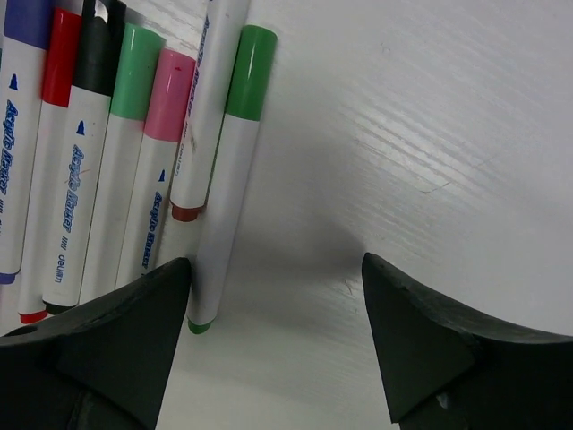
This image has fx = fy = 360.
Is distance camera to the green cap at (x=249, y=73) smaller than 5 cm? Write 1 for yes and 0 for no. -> 0
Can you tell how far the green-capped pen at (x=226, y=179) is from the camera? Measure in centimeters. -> about 13.8 cm
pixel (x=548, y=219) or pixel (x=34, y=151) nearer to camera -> pixel (x=34, y=151)
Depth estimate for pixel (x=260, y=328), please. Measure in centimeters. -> about 16.3 cm
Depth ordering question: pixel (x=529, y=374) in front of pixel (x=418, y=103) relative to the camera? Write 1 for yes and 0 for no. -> 1
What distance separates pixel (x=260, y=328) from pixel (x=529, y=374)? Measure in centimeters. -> about 12.7 cm
